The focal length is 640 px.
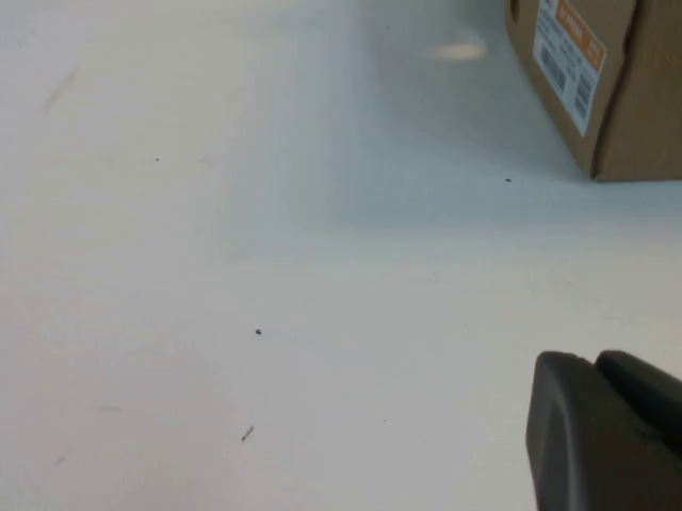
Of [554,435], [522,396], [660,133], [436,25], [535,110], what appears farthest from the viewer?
[436,25]

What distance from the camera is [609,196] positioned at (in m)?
0.351

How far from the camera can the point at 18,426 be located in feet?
0.839

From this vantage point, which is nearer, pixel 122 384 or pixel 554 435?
pixel 554 435

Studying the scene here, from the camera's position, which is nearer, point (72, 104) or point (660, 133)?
point (660, 133)

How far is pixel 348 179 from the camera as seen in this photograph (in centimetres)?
37.1

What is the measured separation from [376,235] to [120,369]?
0.140 m

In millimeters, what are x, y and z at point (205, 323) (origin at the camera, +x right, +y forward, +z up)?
(-60, 293, -24)

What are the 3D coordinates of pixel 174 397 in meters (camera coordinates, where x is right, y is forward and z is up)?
(-0.066, 0.264, -0.052)

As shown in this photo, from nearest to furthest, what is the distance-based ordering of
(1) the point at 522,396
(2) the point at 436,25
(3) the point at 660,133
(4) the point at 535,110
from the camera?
(1) the point at 522,396 < (3) the point at 660,133 < (4) the point at 535,110 < (2) the point at 436,25

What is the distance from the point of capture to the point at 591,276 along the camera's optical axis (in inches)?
12.09

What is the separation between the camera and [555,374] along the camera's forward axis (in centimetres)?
10.2

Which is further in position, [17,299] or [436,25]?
[436,25]

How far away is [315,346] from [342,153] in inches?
5.97

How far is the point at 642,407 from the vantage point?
3.57 inches

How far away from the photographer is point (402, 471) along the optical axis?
237 millimetres

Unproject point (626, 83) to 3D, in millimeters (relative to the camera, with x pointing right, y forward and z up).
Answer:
(137, 309, 88)

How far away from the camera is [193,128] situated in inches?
16.43

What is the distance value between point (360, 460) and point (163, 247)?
0.516 feet

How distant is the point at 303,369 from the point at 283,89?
9.71 inches

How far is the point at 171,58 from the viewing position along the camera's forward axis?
1.619 feet

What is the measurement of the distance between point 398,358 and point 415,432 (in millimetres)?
37
